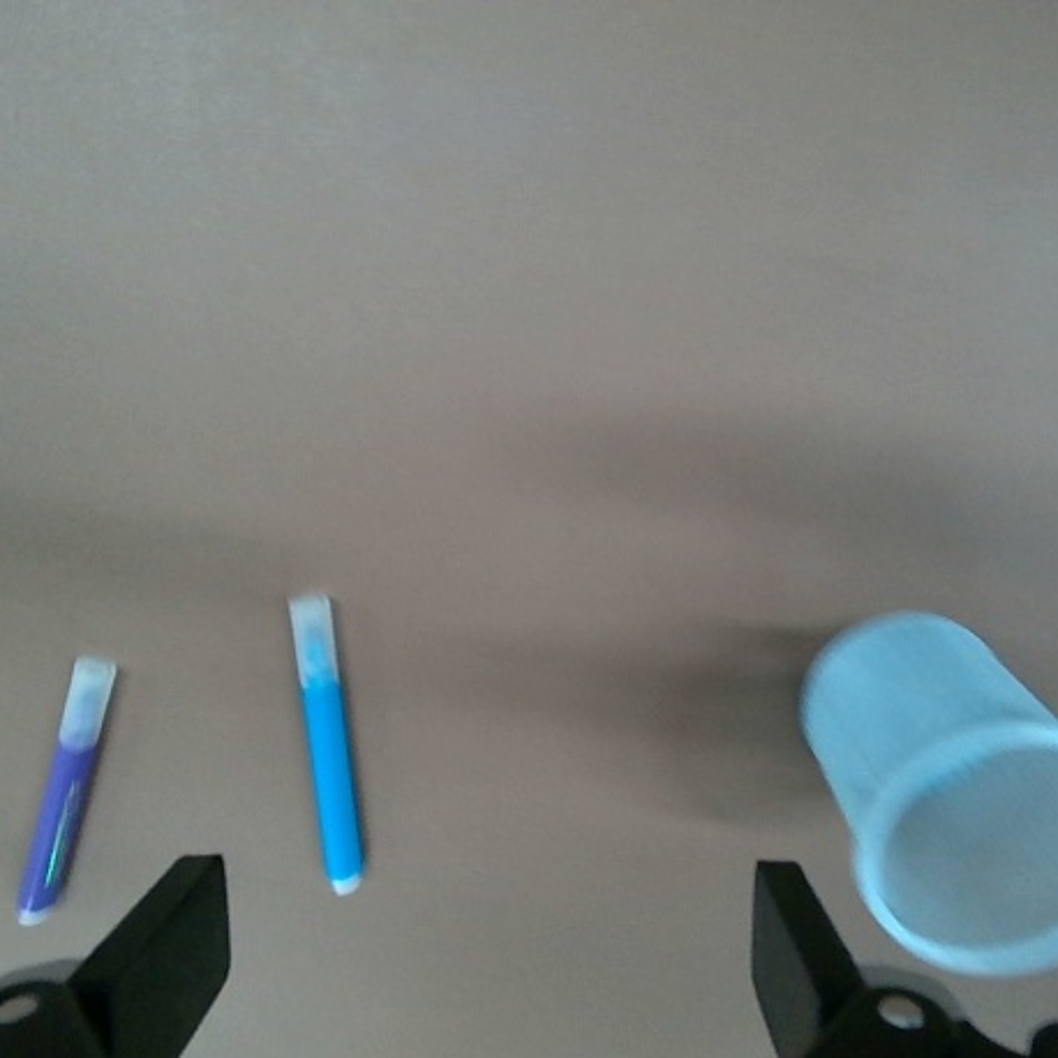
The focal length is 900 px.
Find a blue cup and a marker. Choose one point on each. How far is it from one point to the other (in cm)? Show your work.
Blue cup: at (1003, 830), depth ≈ 33.0 cm
Marker: at (84, 710), depth ≈ 36.4 cm
Difference in the image plane ≈ 36.2 cm
Depth difference = 36.4 − 33.0 = 3.4 cm
Distance = √(difference in the image plane² + depth difference²) = √(36.2² + 3.4²) = 36.4 cm
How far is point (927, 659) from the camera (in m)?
0.319
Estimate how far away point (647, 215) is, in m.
0.310
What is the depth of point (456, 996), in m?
0.415
